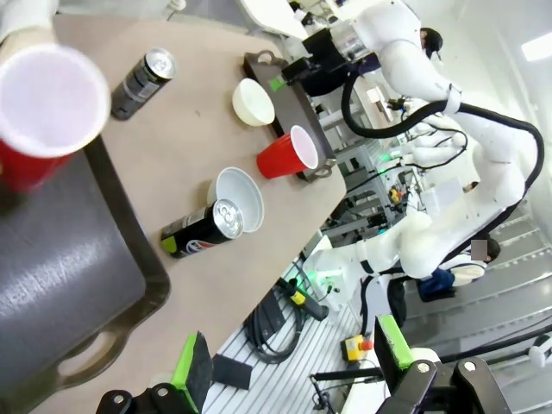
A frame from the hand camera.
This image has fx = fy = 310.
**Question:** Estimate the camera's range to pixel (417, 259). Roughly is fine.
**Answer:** About 31 inches.

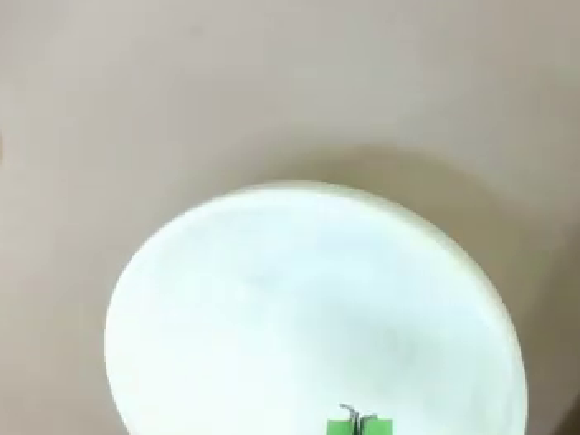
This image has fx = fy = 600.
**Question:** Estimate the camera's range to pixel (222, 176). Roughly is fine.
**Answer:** About 7 inches.

